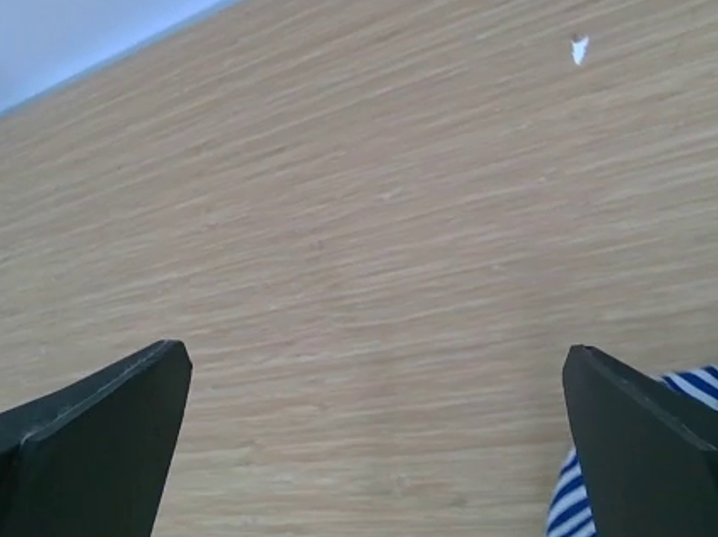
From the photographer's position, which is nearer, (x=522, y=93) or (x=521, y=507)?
(x=521, y=507)

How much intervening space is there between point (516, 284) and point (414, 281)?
0.207 feet

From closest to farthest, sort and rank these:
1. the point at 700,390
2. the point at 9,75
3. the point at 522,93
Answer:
the point at 700,390 → the point at 522,93 → the point at 9,75

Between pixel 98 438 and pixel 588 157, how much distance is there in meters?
0.321

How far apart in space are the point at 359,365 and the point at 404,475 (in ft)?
0.235

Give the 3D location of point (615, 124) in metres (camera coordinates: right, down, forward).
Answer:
(0.143, -0.080, 0.363)

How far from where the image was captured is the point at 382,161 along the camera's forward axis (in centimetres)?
44.4

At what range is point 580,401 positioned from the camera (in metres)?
0.135

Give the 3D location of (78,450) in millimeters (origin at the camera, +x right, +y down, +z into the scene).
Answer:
(-41, 27, 98)

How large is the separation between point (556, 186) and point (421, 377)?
131mm

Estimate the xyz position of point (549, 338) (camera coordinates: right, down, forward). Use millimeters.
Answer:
(98, 36, 334)

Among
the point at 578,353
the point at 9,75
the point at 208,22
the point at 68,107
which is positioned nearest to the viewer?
the point at 578,353

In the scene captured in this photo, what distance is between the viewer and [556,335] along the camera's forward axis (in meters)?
0.333

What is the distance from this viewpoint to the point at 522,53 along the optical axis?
418 mm

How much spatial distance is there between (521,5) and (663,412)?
0.395 m

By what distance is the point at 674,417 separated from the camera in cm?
9.4

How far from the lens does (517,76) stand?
0.412 meters

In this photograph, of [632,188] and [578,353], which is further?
[632,188]

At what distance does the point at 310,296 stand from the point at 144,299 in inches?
6.31

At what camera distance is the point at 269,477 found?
39.1 centimetres

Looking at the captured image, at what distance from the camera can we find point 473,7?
1.498 ft

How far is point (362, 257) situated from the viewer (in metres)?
0.421

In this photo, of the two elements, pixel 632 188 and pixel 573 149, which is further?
pixel 573 149
